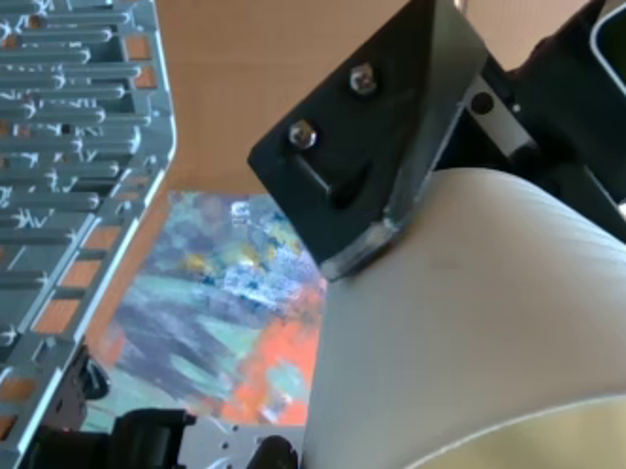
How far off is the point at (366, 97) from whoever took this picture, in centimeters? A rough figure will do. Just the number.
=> 14
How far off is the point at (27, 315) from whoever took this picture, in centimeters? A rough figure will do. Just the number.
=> 44
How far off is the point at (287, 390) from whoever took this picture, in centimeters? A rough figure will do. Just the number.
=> 106
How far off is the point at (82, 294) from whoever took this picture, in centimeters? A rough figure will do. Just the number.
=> 47
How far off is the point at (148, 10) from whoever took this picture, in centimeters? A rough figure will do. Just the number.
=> 62
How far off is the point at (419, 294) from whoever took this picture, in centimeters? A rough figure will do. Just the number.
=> 10
